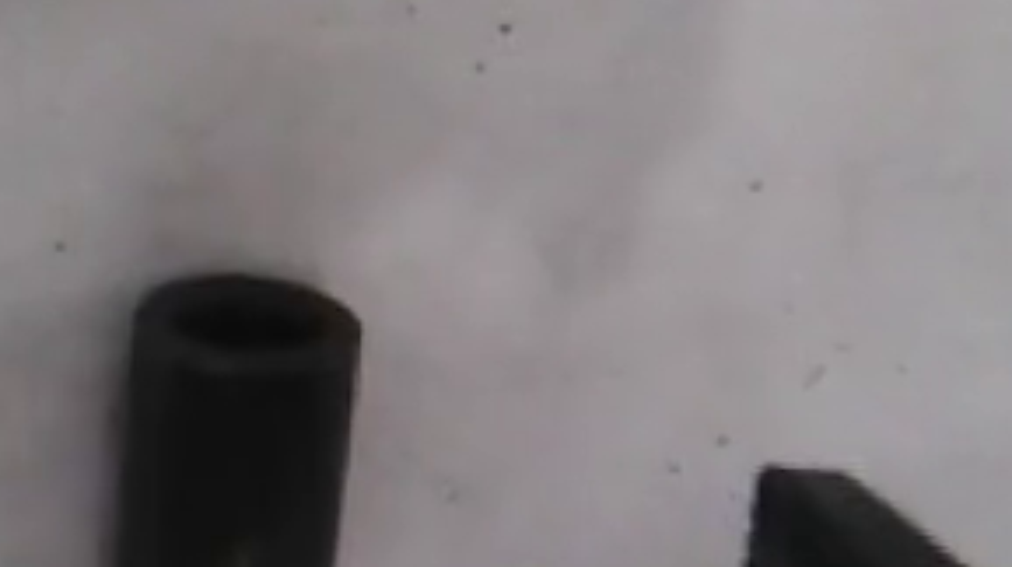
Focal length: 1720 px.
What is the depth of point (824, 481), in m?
0.114
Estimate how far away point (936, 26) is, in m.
0.162
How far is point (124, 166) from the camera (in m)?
0.134
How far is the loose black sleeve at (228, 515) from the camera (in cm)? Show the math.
True size ≈ 1.8 cm
Endpoints: (110, 502), (336, 528)
Size in the image = sqrt((336 - 110)^2 + (528 - 502)^2) = 227 px
Depth = focal length * true size / size in the image = 1720 * 1.8 / 227 = 13.6 cm
